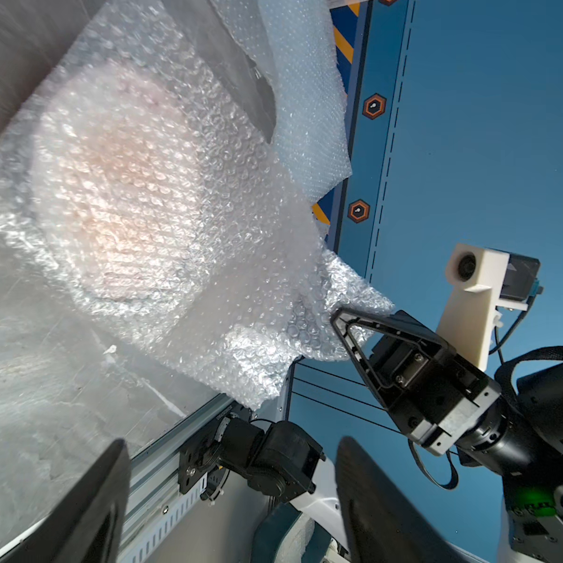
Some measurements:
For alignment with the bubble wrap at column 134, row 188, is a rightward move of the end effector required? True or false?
false

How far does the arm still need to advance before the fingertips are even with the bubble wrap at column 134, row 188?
about 6.3 in

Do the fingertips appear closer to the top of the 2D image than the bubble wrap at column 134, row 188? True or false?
false

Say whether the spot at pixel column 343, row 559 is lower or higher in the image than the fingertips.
lower

